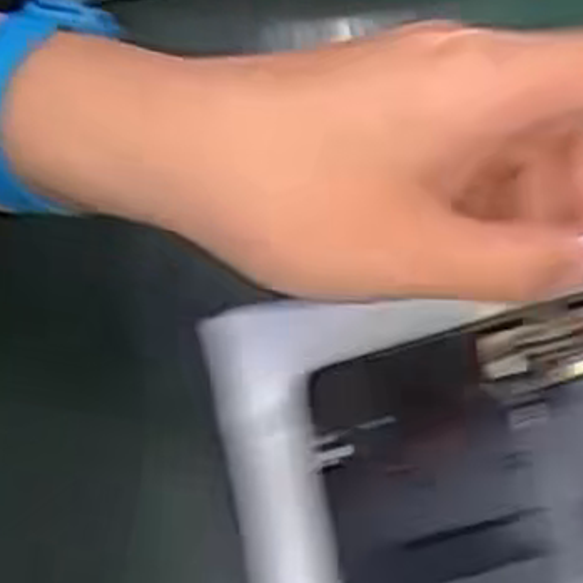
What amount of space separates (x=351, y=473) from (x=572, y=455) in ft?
0.206

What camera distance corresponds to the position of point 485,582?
33.7cm

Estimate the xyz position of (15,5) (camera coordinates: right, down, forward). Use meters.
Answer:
(-0.083, -0.086, 0.370)

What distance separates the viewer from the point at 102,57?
0.349 meters

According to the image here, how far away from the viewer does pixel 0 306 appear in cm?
50.9

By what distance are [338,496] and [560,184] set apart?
11.5cm

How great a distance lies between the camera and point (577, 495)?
343 mm

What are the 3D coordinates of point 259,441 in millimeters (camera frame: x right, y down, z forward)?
(-9, 44, 377)

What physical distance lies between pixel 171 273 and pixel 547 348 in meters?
0.190

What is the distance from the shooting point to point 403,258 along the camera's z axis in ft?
1.072

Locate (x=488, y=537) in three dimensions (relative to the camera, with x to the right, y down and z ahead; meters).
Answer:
(0.054, 0.067, 0.344)

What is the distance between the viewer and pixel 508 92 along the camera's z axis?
0.308 m

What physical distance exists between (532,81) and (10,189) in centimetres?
15.5

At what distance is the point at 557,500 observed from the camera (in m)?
0.344

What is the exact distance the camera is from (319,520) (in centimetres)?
35.9

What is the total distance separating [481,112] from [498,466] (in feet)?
0.347

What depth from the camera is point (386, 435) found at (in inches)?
14.45
